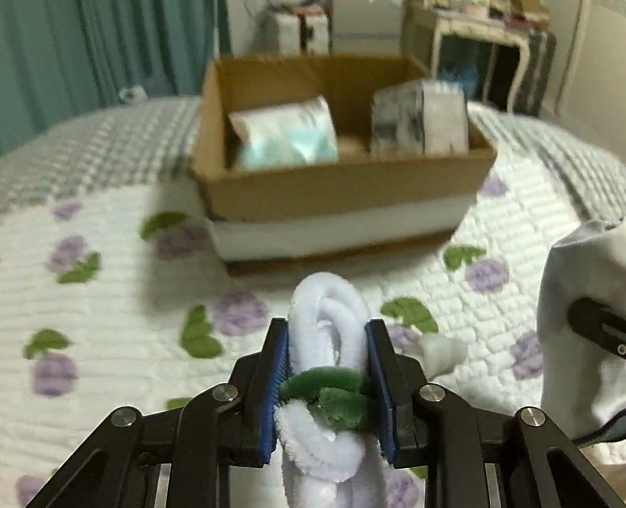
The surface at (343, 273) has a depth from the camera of 11 in.
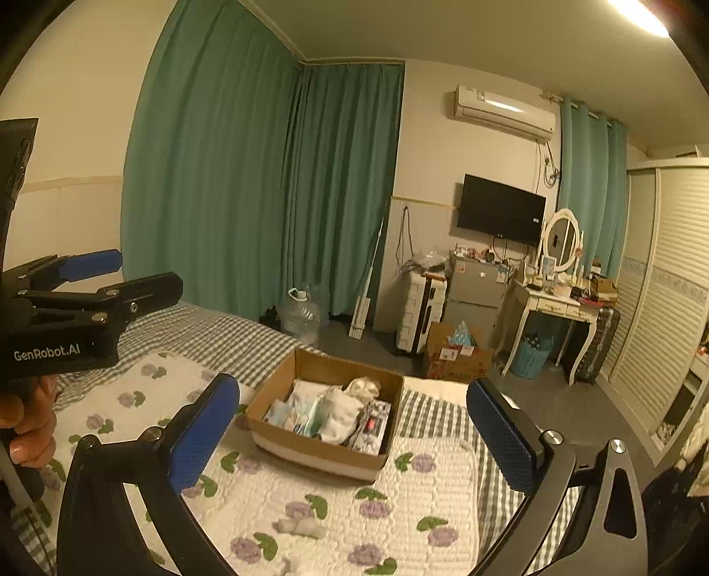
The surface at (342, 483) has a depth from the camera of 15 in.
